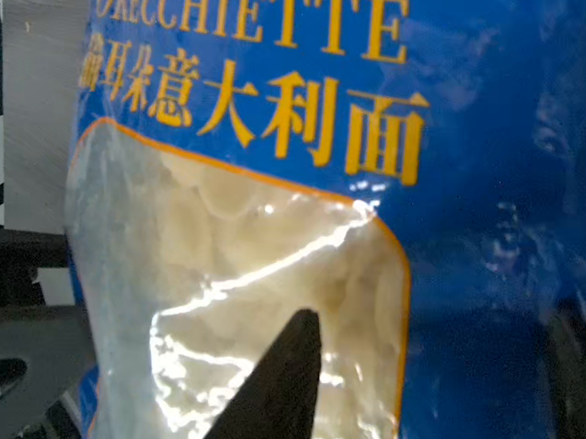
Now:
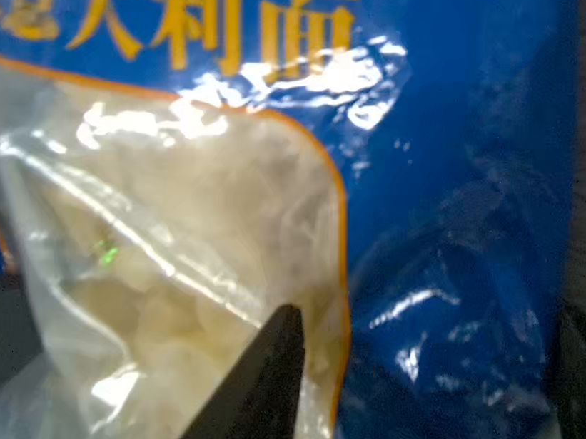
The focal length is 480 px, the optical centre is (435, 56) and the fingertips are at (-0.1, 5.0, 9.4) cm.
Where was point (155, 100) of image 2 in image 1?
[259, 179]
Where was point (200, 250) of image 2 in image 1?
[276, 305]
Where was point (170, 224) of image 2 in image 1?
[255, 282]
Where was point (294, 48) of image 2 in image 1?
[374, 143]
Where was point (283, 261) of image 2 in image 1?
[345, 318]
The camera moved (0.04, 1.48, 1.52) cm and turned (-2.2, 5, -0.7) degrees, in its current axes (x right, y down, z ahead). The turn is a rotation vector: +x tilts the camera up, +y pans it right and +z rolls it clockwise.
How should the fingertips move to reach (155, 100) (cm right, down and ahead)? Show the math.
Same point in image 1: (259, 179)
Lens distortion: small, but non-square pixels can throw off triangulation
Depth by eye ≈ 8.9 cm
Right of the camera = (x − centre x) × depth ÷ focal length = (155 − 435) × 8.9 ÷ 480 = -5.2 cm
Down from the camera = (y − centre y) × depth ÷ focal length = (100 − 56) × 8.9 ÷ 480 = 0.8 cm
From the fingertips = (right, down, depth) − fingertips = (-5.2, 0.8, 8.9) − (-0.1, 5.0, 9.4) = (-5.1, -4.2, -0.5) cm
Between the fingers? no
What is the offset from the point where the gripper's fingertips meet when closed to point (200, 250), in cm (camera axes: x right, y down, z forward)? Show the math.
Same point in image 1: (276, 305)
Lens distortion: small, but non-square pixels can throw off triangulation
Depth by eye ≈ 9.4 cm
Right of the camera ≈ -4.6 cm
Down from the camera ≈ 3.6 cm
From the fingertips = (right, down, depth) − fingertips = (-4.6, 3.6, 9.4) − (-0.1, 5.0, 9.4) = (-4.5, -1.4, 0.0) cm
Between the fingers? maybe
